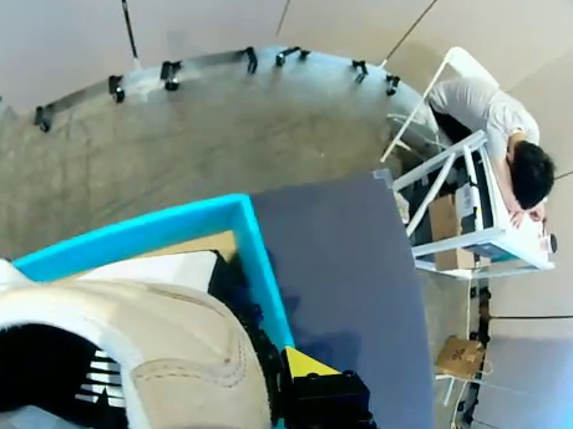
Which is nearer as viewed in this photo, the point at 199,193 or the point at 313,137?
the point at 199,193

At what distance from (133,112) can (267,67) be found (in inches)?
34.26

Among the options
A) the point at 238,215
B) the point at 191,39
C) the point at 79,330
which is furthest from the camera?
the point at 191,39

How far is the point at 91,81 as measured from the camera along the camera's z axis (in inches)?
40.86

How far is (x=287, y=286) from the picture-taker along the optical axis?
387 mm

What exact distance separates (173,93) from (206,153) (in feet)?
1.534

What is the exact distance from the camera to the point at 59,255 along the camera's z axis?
0.199 metres

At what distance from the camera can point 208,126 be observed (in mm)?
1278

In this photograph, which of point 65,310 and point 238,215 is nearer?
point 65,310

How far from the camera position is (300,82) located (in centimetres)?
156.1

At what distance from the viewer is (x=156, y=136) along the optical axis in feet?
3.884

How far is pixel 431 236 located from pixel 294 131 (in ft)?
2.928

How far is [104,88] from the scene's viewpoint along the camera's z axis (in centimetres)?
118.4

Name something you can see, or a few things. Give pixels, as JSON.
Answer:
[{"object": "shoe", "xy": [96, 371]}]

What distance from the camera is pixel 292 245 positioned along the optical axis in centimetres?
40.7

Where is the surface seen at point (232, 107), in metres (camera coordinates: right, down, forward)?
(-0.285, -0.603, 1.353)

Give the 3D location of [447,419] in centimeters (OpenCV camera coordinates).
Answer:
(127.7, 143.8, 121.7)

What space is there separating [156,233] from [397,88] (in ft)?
7.279
